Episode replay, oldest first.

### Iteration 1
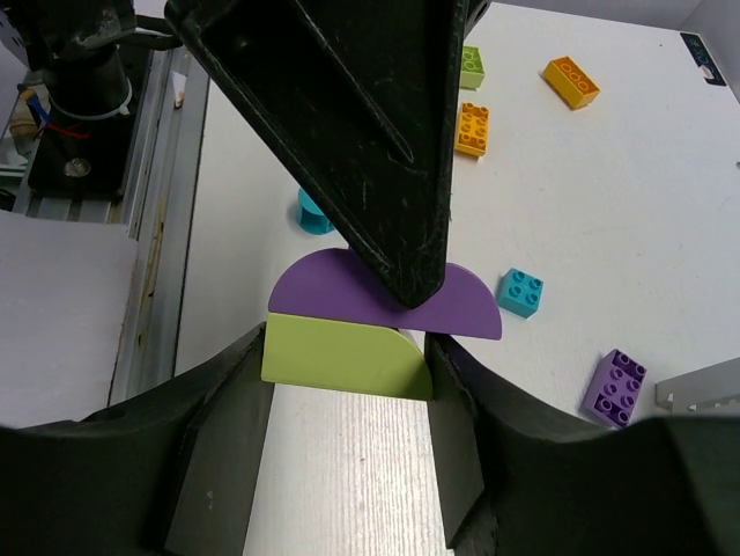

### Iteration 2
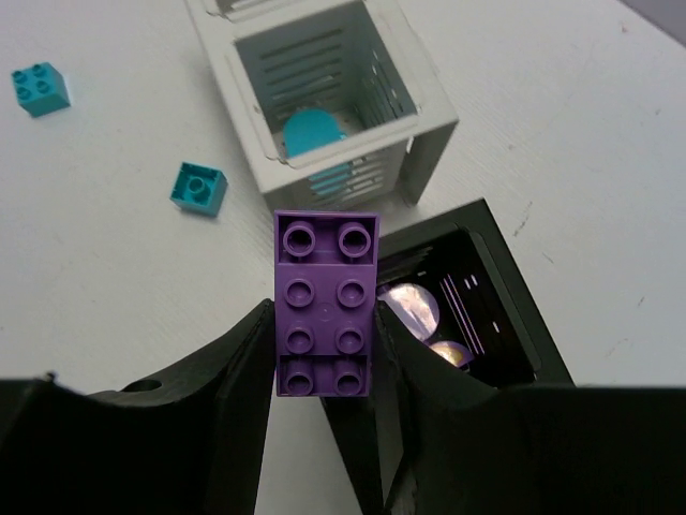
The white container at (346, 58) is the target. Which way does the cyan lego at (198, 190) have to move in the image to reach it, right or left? Right
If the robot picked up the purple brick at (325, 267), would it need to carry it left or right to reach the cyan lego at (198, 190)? Left
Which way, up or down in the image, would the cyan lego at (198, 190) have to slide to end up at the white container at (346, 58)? Up
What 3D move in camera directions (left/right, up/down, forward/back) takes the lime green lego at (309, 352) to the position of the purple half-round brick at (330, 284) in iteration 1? 0.6 centimeters to the right / 1.8 centimeters up / 0.0 centimeters forward
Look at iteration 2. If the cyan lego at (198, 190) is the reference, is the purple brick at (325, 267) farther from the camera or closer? Closer
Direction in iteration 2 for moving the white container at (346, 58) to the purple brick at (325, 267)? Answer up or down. Down
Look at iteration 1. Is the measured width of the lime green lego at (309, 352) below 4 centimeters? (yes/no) Yes
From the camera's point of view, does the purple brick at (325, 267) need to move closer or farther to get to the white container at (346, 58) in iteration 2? Farther
